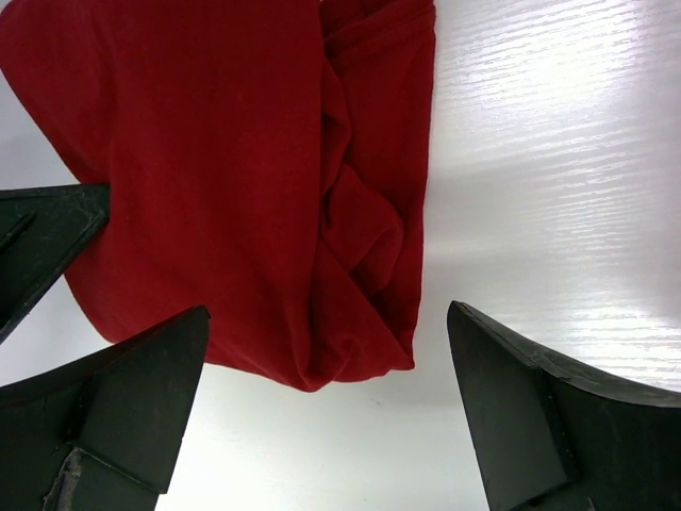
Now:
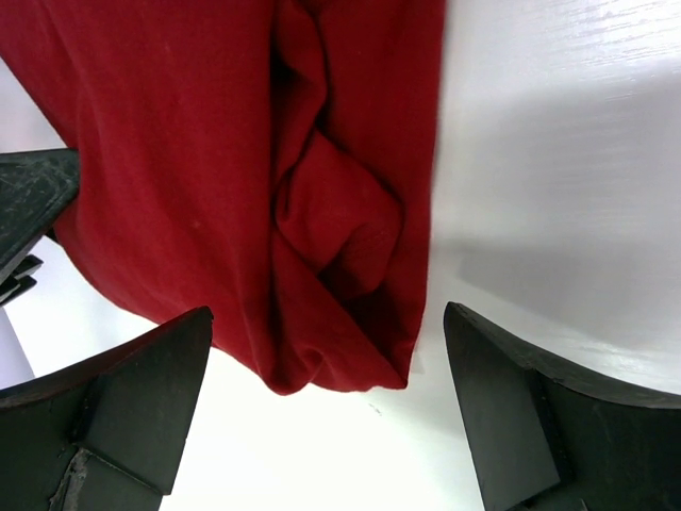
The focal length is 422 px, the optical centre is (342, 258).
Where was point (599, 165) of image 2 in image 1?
[541, 178]
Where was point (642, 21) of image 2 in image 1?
[557, 90]
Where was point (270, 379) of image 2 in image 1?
[306, 372]
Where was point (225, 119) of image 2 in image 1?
[288, 151]
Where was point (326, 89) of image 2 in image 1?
[352, 130]
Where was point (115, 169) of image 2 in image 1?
[164, 198]
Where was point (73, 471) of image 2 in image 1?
on the gripper
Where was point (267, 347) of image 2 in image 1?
[306, 344]
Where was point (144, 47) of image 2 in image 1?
[217, 95]
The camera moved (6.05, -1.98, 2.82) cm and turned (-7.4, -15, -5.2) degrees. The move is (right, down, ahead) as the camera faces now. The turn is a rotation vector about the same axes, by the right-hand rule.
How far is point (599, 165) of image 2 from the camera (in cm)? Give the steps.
Same point in image 1: (541, 178)
Lens distortion: small
With the camera's turn undone = (541, 178) rotated by (7.4, 15, 5.2) degrees = (722, 127)
Disparity in x = 722 - 599 = 123 px
Pixels from centre = 722 - 342 = 380 px
Depth = (focal length * move right - pixels from centre * move ahead) / disparity = (422 * 6.05 - 380 * 2.82) / 123 = (2553.1 - 1071.6) / 123 = 1481.5 / 123 = 12.0 cm
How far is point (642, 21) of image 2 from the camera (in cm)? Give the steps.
Same point in image 1: (557, 90)
Lens distortion: small
With the camera's turn undone = (557, 90) rotated by (7.4, 15, 5.2) degrees = (769, 10)
Disparity in x = 769 - 642 = 127 px
Pixels from centre = 769 - 342 = 427 px
Depth = (focal length * move right - pixels from centre * move ahead) / disparity = (422 * 6.05 - 427 * 2.82) / 127 = (2553.1 - 1204.14) / 127 = 1348.96 / 127 = 10.6 cm
